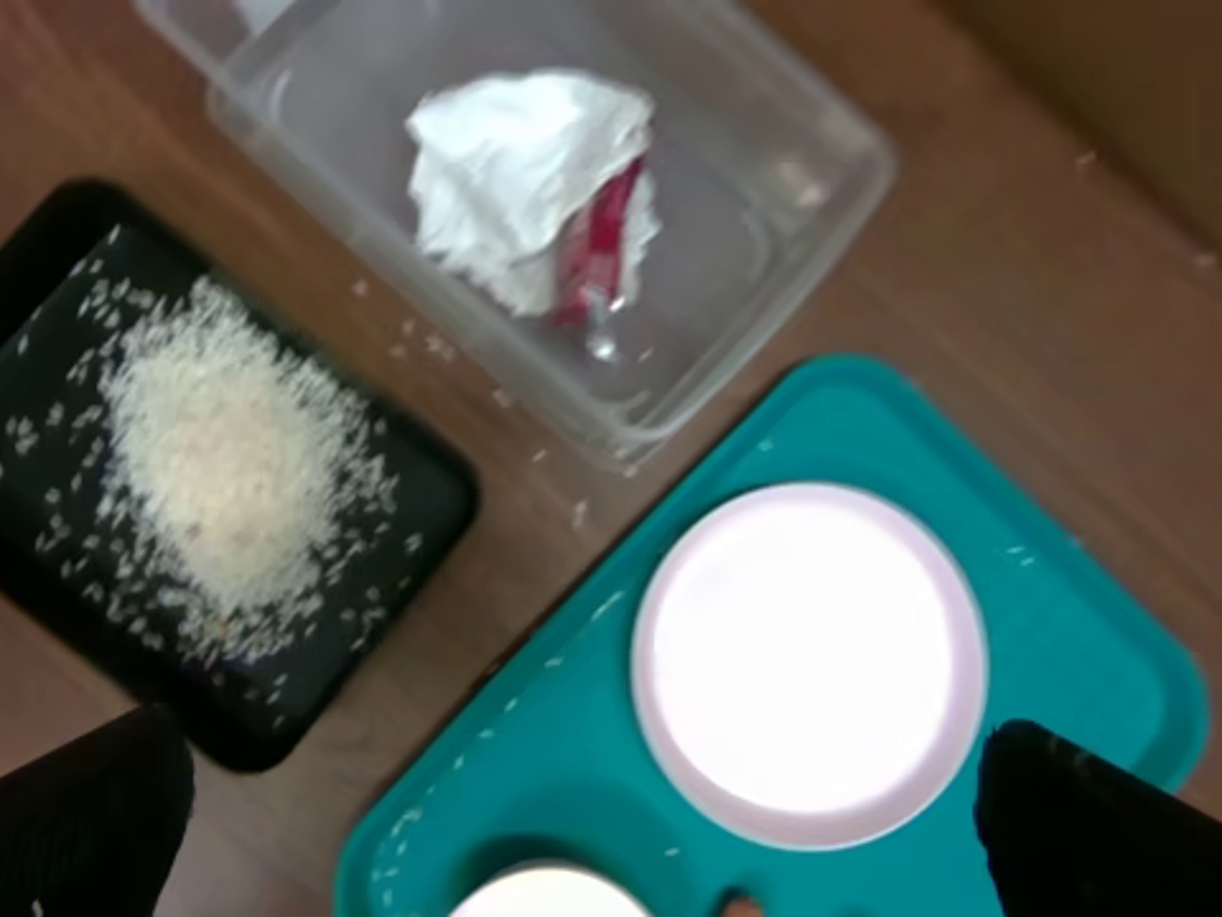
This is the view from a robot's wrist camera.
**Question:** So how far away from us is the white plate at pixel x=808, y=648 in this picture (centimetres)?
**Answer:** 44.8

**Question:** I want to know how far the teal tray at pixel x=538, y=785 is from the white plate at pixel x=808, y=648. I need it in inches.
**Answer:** 6.4

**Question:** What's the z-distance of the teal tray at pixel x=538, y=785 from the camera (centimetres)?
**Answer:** 43.2

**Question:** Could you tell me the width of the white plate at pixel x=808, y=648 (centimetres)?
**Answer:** 19.5

